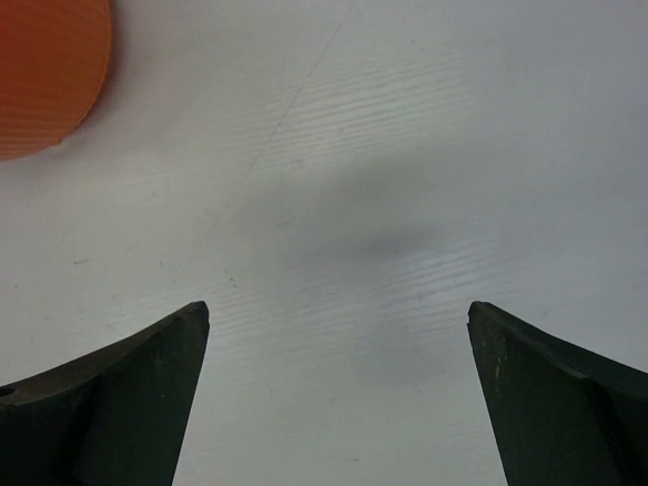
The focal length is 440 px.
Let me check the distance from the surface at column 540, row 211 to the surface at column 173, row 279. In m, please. 0.22 m
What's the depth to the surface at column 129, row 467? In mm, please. 95 mm
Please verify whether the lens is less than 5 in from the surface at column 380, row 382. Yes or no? no
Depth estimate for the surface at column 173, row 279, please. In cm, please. 27 cm
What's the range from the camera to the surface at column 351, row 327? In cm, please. 27 cm
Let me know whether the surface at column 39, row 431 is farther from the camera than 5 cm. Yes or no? yes
